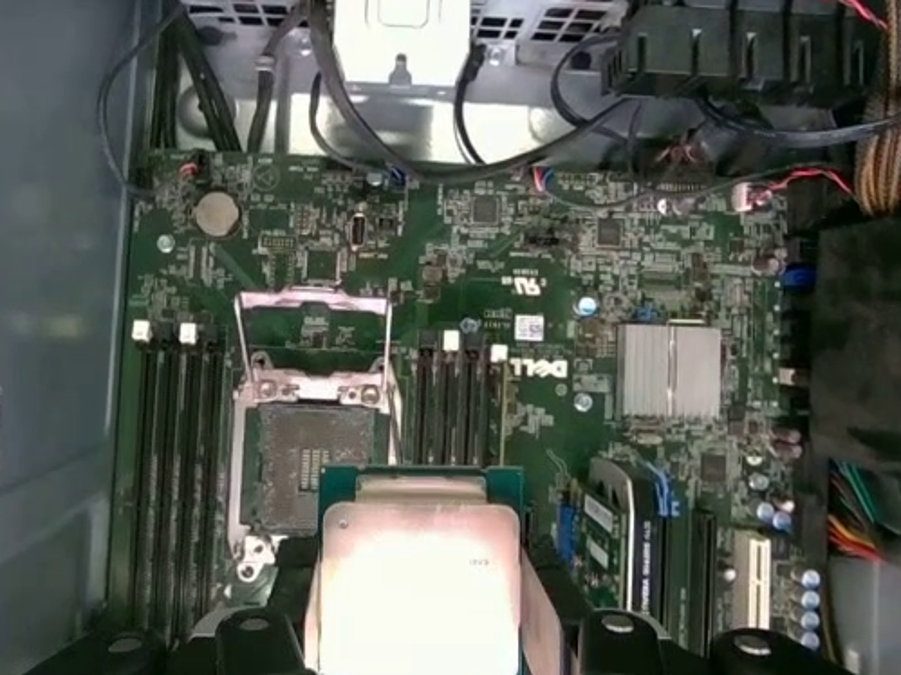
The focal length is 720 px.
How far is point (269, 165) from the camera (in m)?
0.332
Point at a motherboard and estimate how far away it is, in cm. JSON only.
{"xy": [569, 327], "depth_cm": 32.9}
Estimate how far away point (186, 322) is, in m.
0.326
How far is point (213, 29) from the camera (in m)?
0.346
